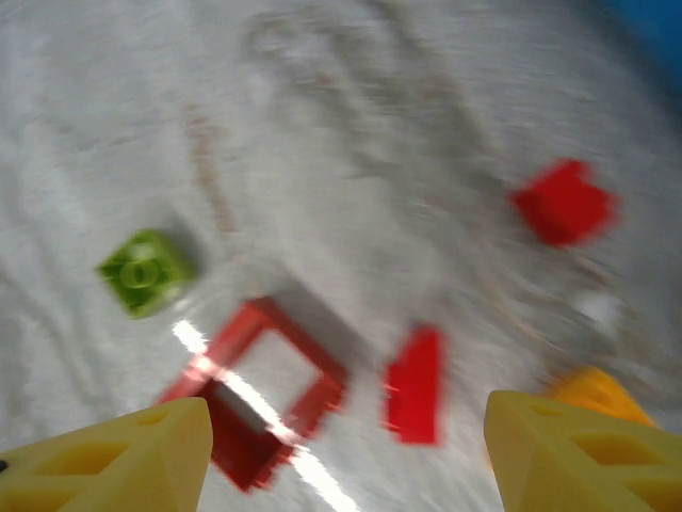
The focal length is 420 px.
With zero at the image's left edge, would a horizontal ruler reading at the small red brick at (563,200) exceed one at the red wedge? yes
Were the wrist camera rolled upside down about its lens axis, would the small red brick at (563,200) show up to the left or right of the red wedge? left
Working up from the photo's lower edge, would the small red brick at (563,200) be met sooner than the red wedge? no
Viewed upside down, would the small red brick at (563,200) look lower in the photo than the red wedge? yes
